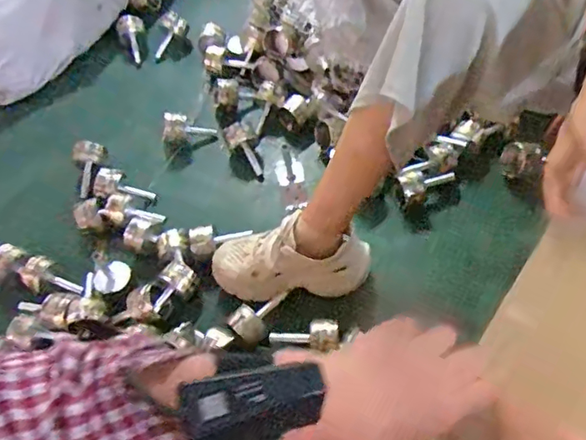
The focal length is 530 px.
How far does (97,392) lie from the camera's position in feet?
0.854

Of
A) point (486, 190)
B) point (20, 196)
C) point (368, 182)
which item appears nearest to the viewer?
point (368, 182)

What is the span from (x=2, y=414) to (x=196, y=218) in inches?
33.18

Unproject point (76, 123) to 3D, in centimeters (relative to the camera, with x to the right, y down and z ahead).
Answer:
(-49.6, -21.4, 127.4)

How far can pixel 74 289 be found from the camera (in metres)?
0.899

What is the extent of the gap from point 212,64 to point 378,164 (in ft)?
1.951

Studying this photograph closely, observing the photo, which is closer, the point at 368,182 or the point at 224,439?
the point at 224,439

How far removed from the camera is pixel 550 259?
486 millimetres

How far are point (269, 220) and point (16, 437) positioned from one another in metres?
0.793

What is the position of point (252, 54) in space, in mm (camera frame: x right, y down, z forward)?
(-86, -352, 1199)

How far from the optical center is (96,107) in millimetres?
1304

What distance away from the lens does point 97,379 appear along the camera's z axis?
262 millimetres

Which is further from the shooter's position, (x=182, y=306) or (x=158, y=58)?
(x=158, y=58)

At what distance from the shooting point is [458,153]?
96.1 cm

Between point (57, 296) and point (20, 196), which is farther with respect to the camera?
point (20, 196)

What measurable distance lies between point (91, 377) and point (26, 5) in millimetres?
1252

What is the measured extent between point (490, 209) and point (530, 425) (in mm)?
589

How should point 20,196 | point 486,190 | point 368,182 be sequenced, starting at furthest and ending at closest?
point 20,196 → point 486,190 → point 368,182

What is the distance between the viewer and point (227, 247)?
34.36 inches

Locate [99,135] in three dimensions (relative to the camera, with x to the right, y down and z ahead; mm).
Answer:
(-452, -191, 1297)

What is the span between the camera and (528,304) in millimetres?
470

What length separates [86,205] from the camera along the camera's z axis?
96.0 cm

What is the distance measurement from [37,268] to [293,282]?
0.427 m
